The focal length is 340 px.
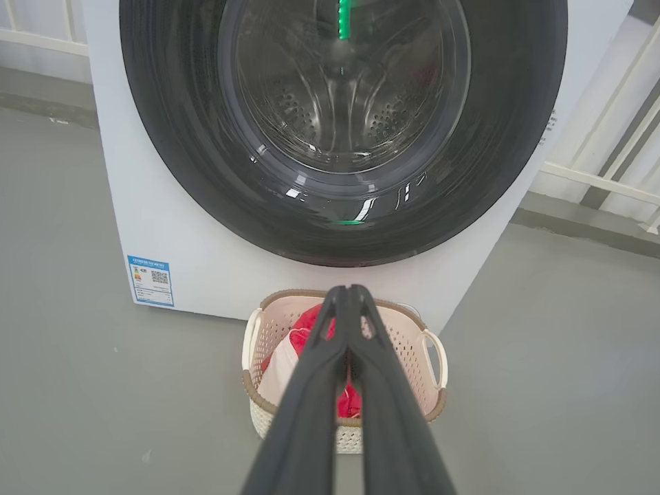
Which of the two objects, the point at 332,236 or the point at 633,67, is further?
the point at 633,67

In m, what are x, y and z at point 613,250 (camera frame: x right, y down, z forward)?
(1.284, 0.012, 1.407)

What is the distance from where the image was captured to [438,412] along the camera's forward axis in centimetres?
44.0

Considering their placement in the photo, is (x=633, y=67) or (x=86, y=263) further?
(x=633, y=67)

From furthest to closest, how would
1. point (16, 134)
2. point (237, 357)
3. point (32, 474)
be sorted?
point (16, 134), point (237, 357), point (32, 474)

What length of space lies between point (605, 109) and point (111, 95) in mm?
1647

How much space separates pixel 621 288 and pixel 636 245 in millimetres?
461

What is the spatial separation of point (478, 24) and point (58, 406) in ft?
2.452

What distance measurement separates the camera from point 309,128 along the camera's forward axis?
495mm

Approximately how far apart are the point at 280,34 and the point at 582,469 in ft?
2.841

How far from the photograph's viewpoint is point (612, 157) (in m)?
1.450

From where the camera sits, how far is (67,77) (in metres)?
1.357

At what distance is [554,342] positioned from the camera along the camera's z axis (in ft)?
2.707

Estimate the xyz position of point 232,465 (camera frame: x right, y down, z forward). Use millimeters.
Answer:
(-139, 315, 468)

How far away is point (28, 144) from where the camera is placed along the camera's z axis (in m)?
1.093

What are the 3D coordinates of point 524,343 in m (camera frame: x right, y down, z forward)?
(0.498, 0.245, 0.803)

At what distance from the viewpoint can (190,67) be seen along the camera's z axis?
401mm

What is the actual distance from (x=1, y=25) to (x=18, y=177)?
2.354 ft

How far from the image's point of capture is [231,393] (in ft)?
1.823

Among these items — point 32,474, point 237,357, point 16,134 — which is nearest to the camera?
point 32,474

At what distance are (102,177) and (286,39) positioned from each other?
833mm

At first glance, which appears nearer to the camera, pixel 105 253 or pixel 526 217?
pixel 105 253

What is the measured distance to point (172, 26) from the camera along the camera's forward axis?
1.222 ft
